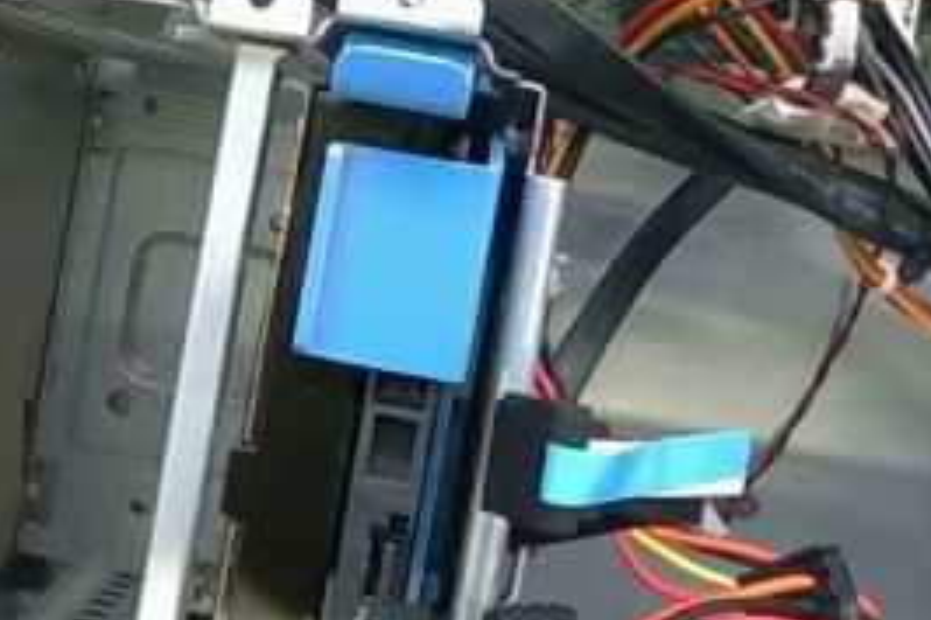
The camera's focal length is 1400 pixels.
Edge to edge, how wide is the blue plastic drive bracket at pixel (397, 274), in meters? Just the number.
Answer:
0.021
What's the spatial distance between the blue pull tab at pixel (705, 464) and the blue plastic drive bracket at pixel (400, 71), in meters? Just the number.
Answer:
0.058
